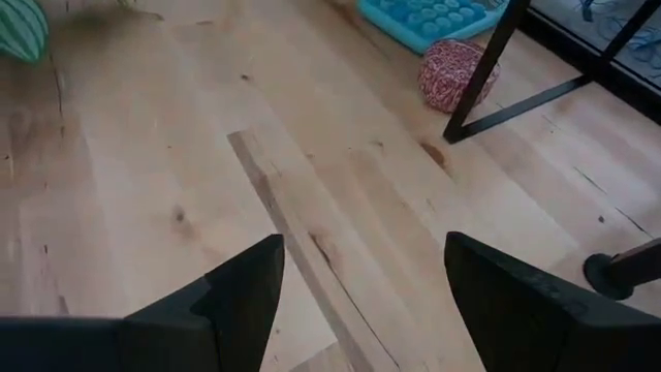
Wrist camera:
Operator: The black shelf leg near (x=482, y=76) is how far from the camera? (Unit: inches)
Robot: Roughly 8.7 inches
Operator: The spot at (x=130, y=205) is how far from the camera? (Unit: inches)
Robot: Roughly 8.4 inches
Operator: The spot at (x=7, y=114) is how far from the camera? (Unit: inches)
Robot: Roughly 9.7 inches
